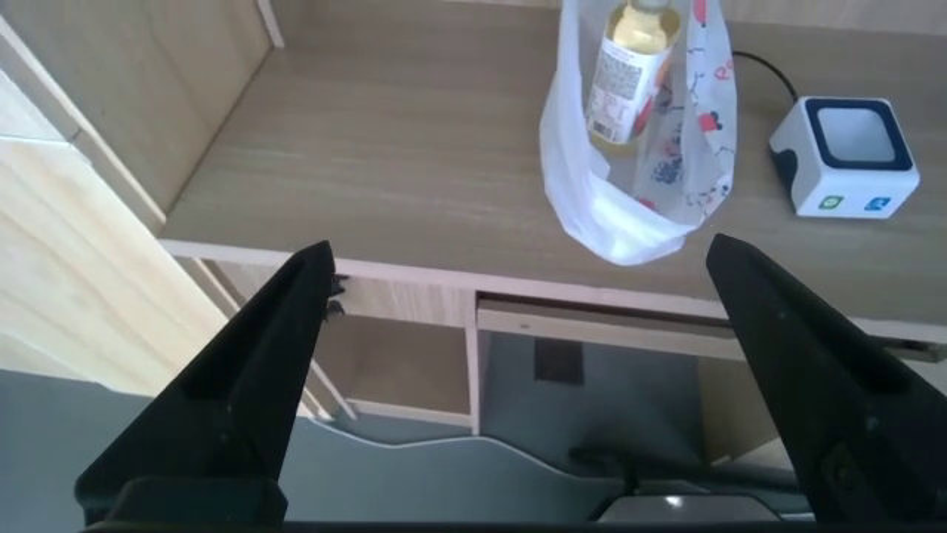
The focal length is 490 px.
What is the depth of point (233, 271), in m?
0.55
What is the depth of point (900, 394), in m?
0.08
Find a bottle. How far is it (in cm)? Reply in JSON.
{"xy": [642, 28], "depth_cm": 43.9}
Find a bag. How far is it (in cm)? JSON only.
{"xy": [648, 182], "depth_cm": 51.6}
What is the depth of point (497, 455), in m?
1.07
